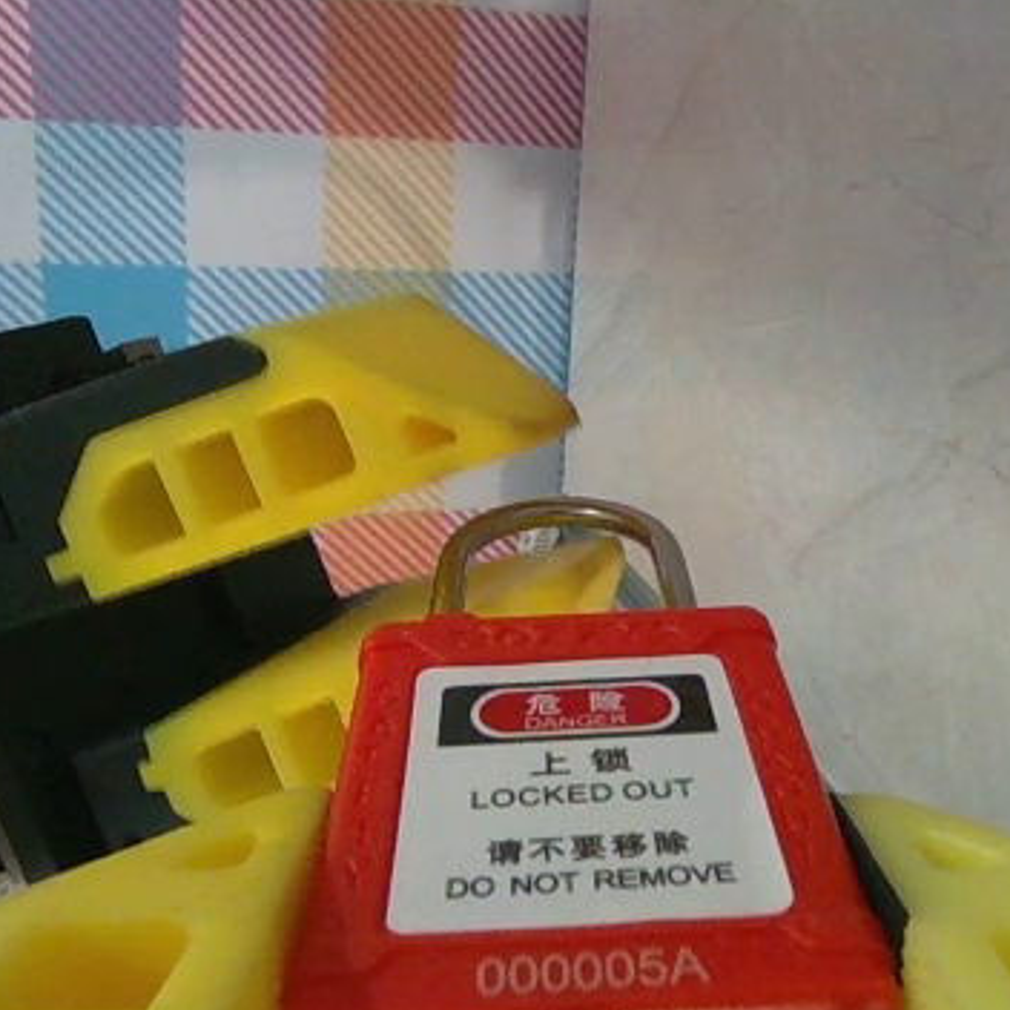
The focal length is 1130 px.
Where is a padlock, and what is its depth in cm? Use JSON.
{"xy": [586, 882], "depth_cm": 7.6}
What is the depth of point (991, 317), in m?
0.345
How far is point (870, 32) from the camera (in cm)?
40.5
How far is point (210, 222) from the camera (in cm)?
72.7
